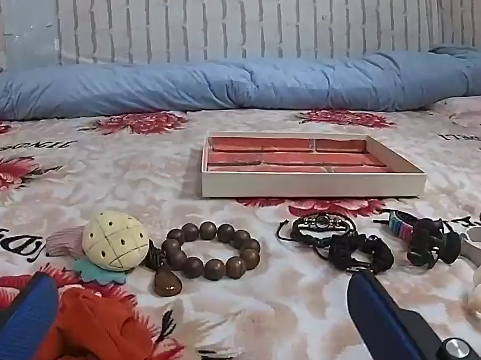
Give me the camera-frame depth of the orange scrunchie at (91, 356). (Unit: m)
Approximately 0.157 metres
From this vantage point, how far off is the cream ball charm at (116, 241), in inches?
Approximately 11.8 inches
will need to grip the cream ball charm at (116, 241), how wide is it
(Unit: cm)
Approximately 6.1 centimetres
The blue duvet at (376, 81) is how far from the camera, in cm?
Approximately 105.2 centimetres
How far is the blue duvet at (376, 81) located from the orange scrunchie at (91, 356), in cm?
Approximately 117.9 centimetres
